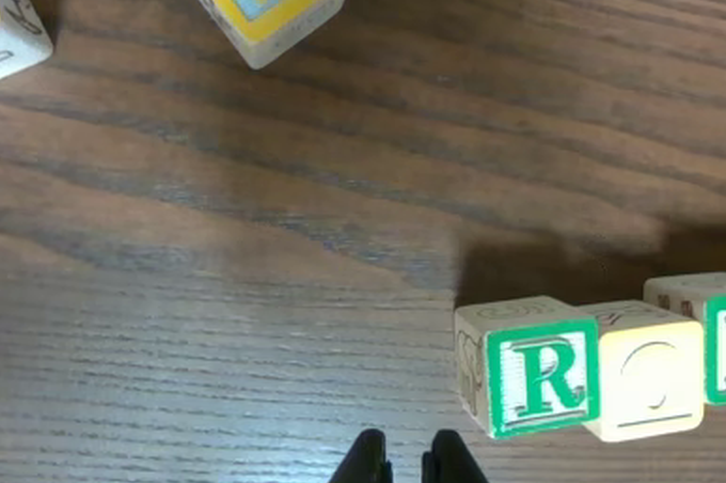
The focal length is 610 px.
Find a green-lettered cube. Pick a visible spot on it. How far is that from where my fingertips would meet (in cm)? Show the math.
Where the fingertips would meet: pixel (397, 464), depth ≈ 9.5 cm
Green-lettered cube: pixel (525, 339), depth ≈ 15.0 cm
Forward = object depth − fingertip depth = 15.0 − 9.5 = 5.5 cm
Right of the fingertips ≈ 3.1 cm
Down from the fingertips ≈ -1.1 cm
Total distance = √(forward² + right² + down²) = √(5.5² + 3.1² + (-1.1)²) = 6.4 cm
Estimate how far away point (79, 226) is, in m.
0.157
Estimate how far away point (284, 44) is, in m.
0.154
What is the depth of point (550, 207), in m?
0.181
